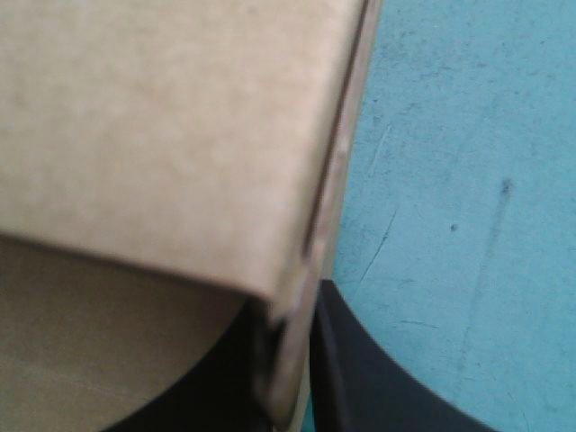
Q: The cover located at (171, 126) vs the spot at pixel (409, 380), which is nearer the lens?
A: spot at pixel (409, 380)
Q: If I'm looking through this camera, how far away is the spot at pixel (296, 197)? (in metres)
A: 0.162
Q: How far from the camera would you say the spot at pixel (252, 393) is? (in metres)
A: 0.070
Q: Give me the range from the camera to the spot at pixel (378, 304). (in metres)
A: 0.236
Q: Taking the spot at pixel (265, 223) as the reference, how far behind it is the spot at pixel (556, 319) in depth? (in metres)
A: 0.065
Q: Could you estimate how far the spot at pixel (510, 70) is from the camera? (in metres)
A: 0.268
